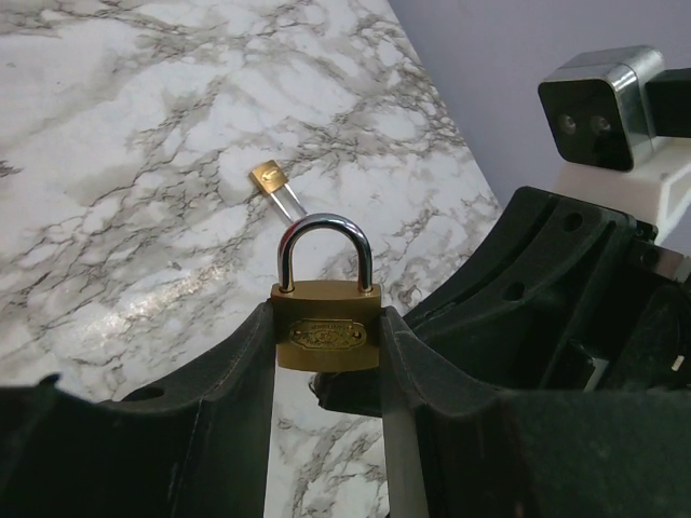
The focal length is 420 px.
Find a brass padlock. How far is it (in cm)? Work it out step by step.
Position in the image: (327, 318)
Edge pixels: (271, 292), (380, 292)
Apparent span = 380 - 271 = 109 px
Physical span ~ 3.6 cm
Depth = focal length * physical span / apparent span = 420 * 3.6 / 109 = 13.9 cm
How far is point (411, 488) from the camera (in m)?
0.070
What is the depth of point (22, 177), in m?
0.279
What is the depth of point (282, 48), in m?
0.471
